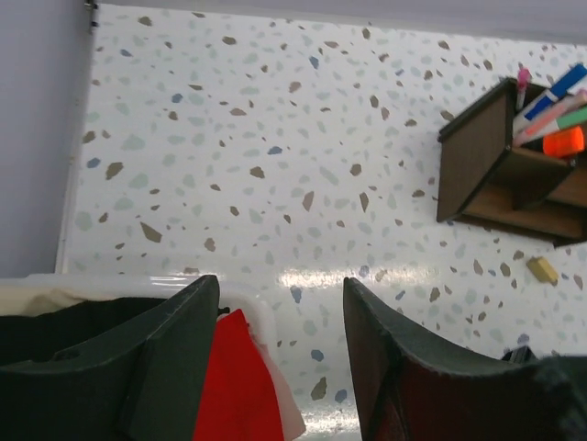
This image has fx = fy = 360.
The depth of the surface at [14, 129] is 0.366 m.
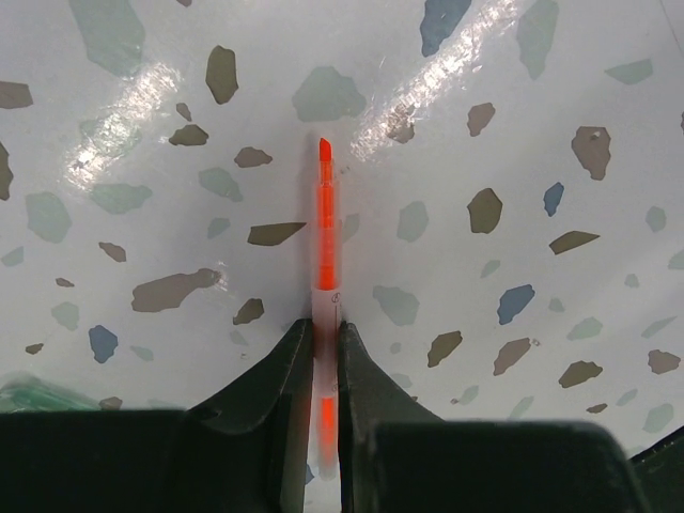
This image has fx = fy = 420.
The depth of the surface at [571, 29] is 0.117 m.
